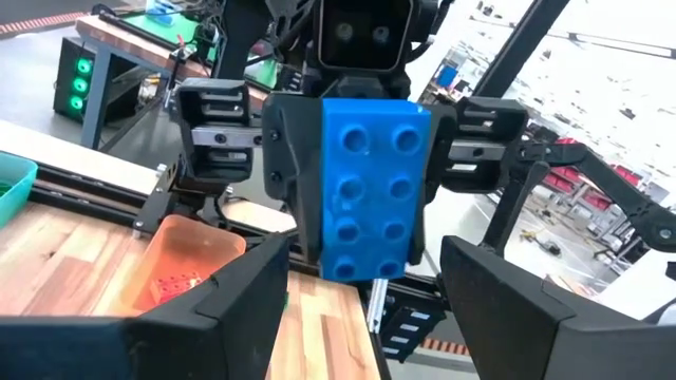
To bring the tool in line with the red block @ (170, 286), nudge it left.
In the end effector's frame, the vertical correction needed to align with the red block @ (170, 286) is 22.6 cm down.
